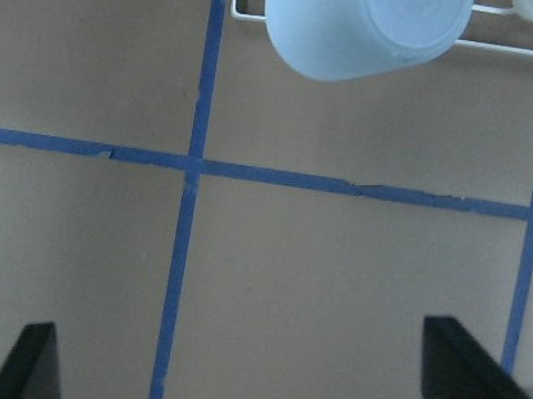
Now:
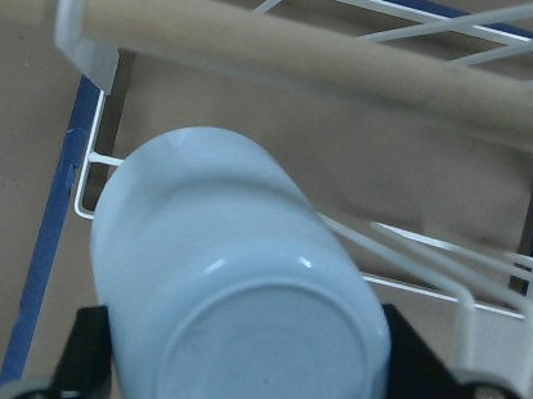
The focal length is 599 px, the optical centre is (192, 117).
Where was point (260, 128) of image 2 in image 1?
out of view
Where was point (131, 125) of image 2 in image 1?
out of view
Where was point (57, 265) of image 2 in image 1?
[221, 57]
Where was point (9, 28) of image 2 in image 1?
out of view
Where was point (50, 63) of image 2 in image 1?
out of view
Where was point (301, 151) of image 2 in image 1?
out of view
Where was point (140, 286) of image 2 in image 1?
out of view
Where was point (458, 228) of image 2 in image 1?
[508, 1]
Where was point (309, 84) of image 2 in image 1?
out of view
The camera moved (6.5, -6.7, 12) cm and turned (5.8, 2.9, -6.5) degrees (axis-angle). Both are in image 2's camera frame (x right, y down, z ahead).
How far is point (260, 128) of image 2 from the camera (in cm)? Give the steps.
Same point in image 1: out of view, so can't triangulate
Depth by eye ≈ 28.8 cm
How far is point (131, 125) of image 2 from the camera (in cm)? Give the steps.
Same point in image 1: out of view, so can't triangulate
Depth by eye ≈ 28.3 cm
